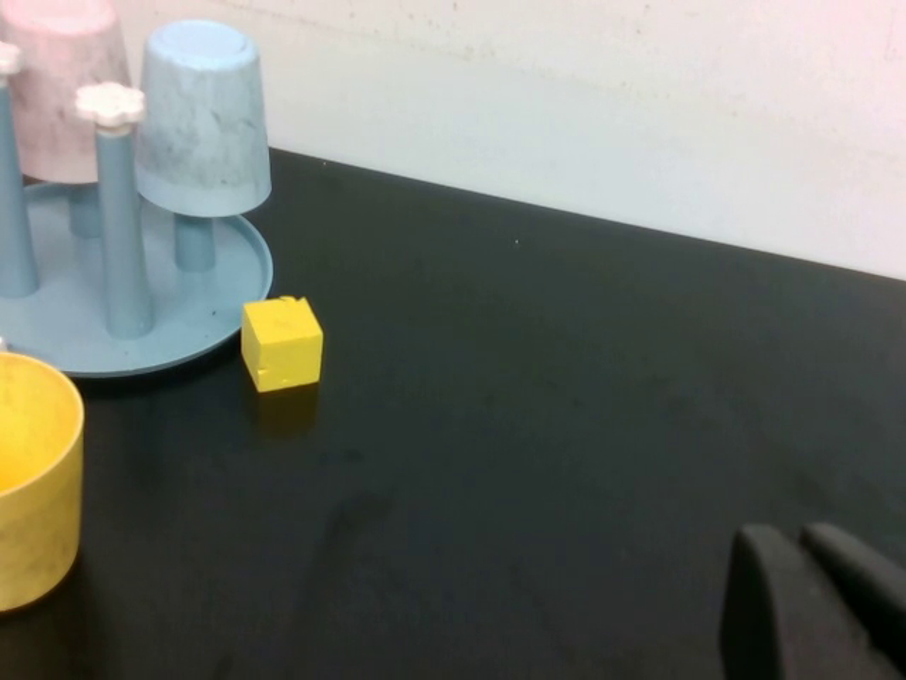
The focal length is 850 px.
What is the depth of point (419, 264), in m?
0.57
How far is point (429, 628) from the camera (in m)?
0.38
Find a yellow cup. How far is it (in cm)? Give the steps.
Pixel: (43, 411)
Endpoints: (42, 363), (42, 595)
Size in pixels = 595 - 363 = 232 px
True size ≈ 9.6 cm
Depth = focal length * true size / size in pixels = 850 * 9.6 / 232 = 35.2 cm
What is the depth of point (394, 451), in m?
0.45
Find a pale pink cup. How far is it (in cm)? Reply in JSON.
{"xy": [71, 43], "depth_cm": 41.1}
